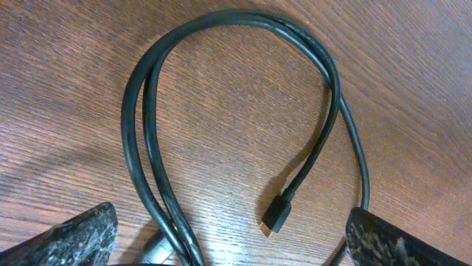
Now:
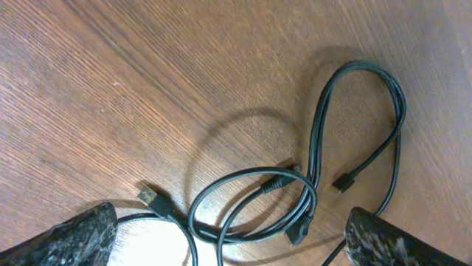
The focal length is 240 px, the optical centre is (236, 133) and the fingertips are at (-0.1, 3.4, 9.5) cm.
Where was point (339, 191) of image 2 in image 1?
[271, 232]
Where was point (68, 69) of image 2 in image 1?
out of view
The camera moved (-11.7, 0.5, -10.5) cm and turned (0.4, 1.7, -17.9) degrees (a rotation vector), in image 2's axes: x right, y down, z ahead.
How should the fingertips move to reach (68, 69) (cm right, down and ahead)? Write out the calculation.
Match in image 1: out of view, so can't triangulate
Estimated depth ≈ 16.6 cm
Right of the camera ≈ -11.8 cm
Down from the camera ≈ -4.5 cm
From the fingertips = (right, down, depth) - fingertips = (-11.8, -4.5, 16.6) - (-0.1, 3.4, 9.5) = (-11.7, -7.9, 7.1) cm
Would the fingertips close on that exact spot? no
